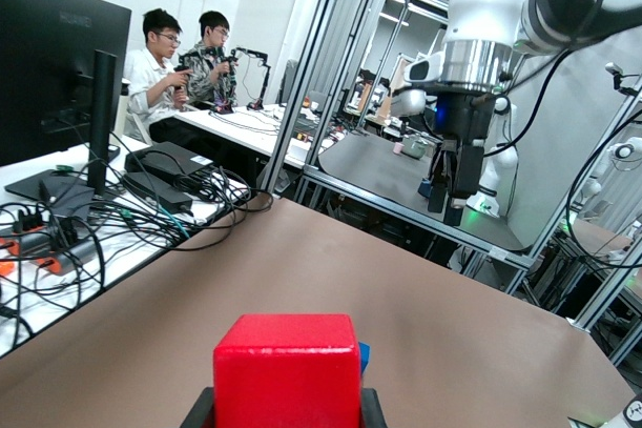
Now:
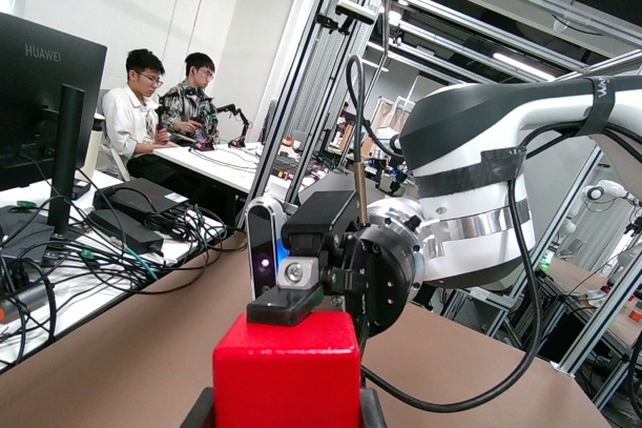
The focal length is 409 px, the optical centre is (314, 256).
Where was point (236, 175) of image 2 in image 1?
[256, 137]
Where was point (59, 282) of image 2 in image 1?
[103, 239]
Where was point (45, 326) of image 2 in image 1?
[96, 278]
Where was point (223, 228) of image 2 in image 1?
[247, 190]
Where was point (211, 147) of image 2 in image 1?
[230, 110]
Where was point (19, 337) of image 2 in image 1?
[75, 286]
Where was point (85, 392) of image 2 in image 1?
[137, 335]
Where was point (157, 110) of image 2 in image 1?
[174, 73]
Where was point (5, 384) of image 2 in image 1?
[69, 327]
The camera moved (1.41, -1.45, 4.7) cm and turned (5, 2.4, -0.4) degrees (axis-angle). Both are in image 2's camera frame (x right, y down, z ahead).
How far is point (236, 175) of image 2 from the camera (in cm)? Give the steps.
Match in image 1: (256, 137)
Lens distortion: small
With the camera's turn undone = (256, 137) rotated by (-5, -2.4, 0.4) degrees = (241, 174)
Shift in x = 241 - 236 = 5 px, too small to triangulate
Estimated depth ≈ 225.0 cm
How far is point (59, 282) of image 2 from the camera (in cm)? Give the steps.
Match in image 1: (103, 239)
Lens distortion: small
With the camera's turn undone = (103, 239) rotated by (-5, -2.4, 0.4) degrees = (81, 273)
Shift in x = 81 - 59 = 22 px
Pixels from centre = 81 - 314 = -233 px
Depth = (focal length · move right - pixels from centre · move ahead) / shift = (409 · 1.41 - (-233) · 4.7) / 22 = (576.69 - (-1095.1)) / 22 = 1671.79 / 22 = 76.0 cm
